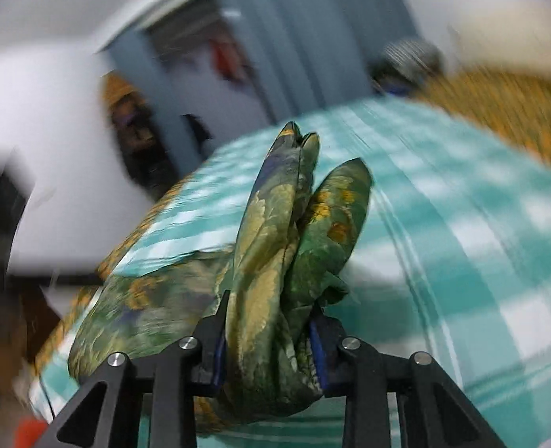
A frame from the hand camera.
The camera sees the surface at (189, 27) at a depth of 217 centimetres.
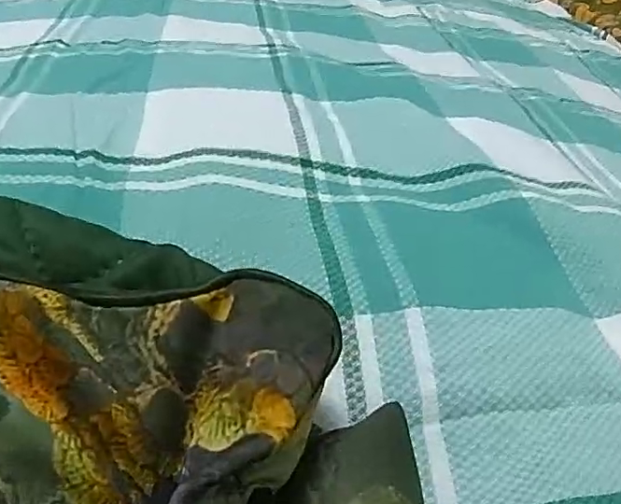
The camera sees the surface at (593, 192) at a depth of 26 centimetres.
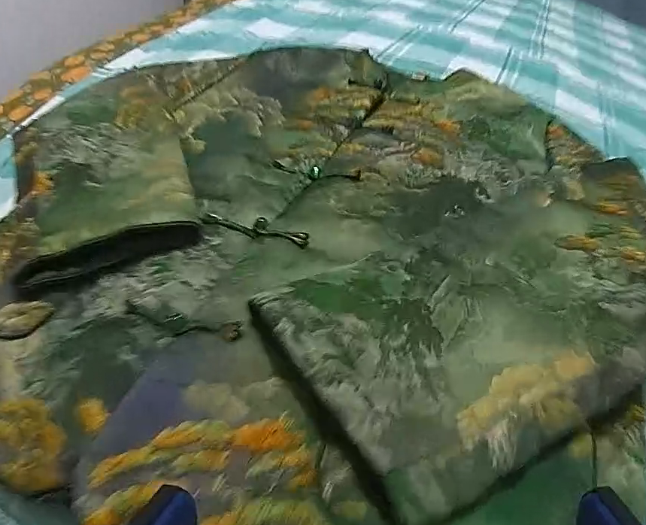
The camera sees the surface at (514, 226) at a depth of 29 centimetres.
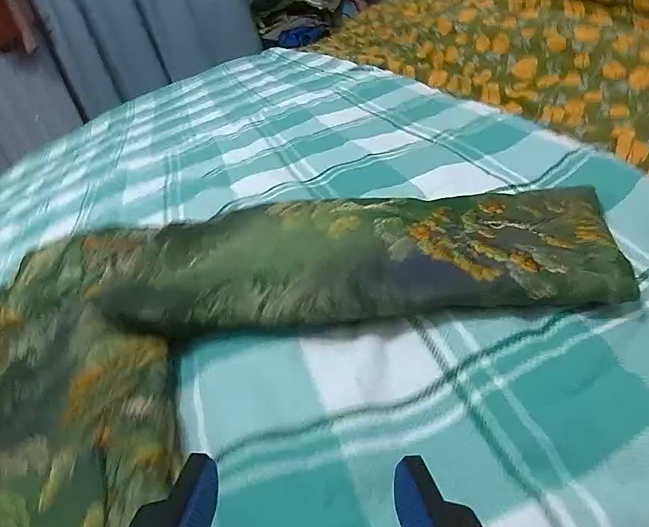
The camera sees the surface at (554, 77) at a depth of 57 centimetres.
